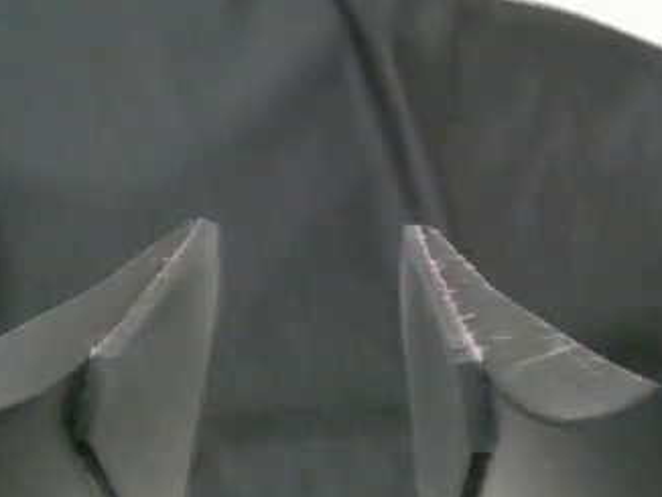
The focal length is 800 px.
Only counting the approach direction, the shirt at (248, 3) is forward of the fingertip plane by 17 centimeters.
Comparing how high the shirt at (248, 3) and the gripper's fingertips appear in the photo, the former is higher.
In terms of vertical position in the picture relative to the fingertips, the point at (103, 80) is further up.
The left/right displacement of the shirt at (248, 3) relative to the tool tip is 3 centimeters left.
